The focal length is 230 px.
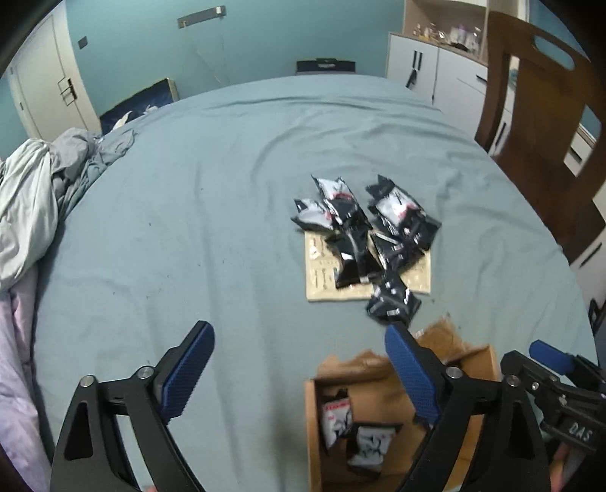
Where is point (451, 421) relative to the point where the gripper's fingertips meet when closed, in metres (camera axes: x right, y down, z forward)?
(0.045, 0.014, -0.084)

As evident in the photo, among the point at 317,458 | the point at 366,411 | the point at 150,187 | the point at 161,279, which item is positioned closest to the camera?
the point at 317,458

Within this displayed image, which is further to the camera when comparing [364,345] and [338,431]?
[364,345]

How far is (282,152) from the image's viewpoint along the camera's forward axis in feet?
1.34

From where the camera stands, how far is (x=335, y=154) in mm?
401

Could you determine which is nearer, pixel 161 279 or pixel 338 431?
pixel 338 431

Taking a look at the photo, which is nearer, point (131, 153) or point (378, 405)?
point (378, 405)

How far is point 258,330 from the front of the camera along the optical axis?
242 mm

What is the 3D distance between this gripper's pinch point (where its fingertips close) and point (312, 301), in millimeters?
131

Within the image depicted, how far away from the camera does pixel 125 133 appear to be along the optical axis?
22.24 inches

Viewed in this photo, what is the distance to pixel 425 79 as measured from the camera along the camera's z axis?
3.334ft

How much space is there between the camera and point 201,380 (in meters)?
0.21

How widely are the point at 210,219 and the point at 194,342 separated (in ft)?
0.89

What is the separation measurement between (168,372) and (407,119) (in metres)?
0.67

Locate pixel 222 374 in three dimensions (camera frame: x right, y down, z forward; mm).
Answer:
(-84, 123, 216)

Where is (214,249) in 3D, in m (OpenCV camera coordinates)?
(-0.116, -0.011, 0.298)

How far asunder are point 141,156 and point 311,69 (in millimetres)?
1378

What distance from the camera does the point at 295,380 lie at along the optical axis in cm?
21.5

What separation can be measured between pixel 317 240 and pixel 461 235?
0.23m

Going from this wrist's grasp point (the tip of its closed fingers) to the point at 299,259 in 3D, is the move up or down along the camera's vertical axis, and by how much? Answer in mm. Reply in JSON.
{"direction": "up", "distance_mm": 34}

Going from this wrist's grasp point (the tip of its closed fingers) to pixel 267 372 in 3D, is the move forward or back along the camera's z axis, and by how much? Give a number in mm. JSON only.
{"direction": "forward", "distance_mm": 89}

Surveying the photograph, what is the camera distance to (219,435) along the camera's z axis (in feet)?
0.59

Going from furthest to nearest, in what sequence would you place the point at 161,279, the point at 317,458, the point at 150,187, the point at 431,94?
the point at 431,94
the point at 150,187
the point at 161,279
the point at 317,458

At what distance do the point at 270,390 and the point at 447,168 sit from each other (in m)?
0.48

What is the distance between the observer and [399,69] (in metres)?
1.20

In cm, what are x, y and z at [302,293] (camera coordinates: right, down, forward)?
(0.0, 4.0, 26.5)

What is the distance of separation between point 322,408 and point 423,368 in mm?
134
